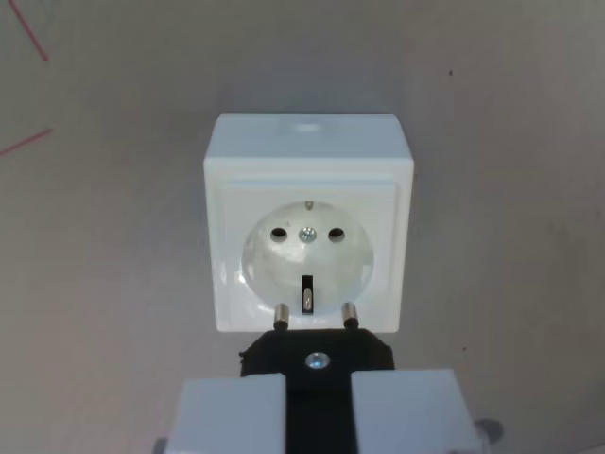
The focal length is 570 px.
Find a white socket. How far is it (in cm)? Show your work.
Location: (307, 191)
Edges: (208, 222), (406, 222)
Apparent size = 406 − 208 = 198 px
Physical size ≈ 5.9 cm
Depth = focal length × physical size ÷ apparent size = 570 × 5.9 ÷ 198 = 17.0 cm
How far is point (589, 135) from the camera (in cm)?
20.9
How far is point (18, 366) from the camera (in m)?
0.253
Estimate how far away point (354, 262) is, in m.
0.183
